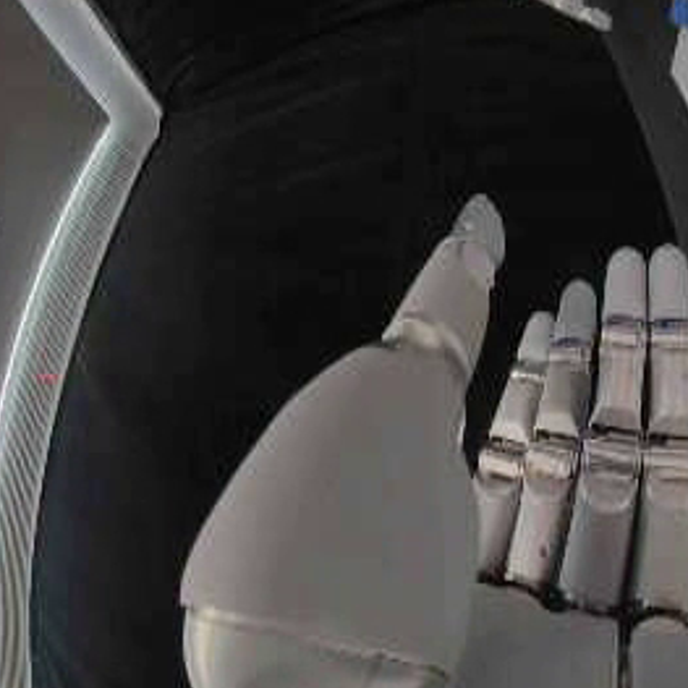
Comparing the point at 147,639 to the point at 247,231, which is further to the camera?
the point at 247,231

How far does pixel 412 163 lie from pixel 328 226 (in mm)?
226

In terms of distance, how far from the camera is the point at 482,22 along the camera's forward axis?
3.106ft

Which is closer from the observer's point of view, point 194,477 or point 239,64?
point 194,477

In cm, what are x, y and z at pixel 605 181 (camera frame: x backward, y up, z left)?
(-58.1, 28.5, -52.2)

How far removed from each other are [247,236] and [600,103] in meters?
0.94

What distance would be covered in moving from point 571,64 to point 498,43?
0.758 ft

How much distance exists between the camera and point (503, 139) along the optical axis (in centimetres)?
72.1

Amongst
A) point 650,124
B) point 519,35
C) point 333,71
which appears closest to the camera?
point 650,124

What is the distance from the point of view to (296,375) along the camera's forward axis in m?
0.71

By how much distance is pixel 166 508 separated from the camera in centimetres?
74.3

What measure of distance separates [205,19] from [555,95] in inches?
53.28

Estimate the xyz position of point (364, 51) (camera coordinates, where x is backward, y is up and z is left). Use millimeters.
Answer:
(-1090, 799, -33)

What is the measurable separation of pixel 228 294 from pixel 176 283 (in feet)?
0.80

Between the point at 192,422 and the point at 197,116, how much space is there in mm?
1136

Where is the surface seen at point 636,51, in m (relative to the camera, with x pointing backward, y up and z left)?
(-0.295, 0.313, -0.344)

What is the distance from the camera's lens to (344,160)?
0.89 m

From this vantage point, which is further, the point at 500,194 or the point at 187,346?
the point at 187,346

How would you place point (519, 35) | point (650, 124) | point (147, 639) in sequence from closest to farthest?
1. point (650, 124)
2. point (147, 639)
3. point (519, 35)

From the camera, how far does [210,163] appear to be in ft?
3.89

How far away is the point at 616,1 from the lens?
12.84 inches

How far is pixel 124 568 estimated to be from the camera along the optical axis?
2.407 ft

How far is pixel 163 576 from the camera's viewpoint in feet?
2.24
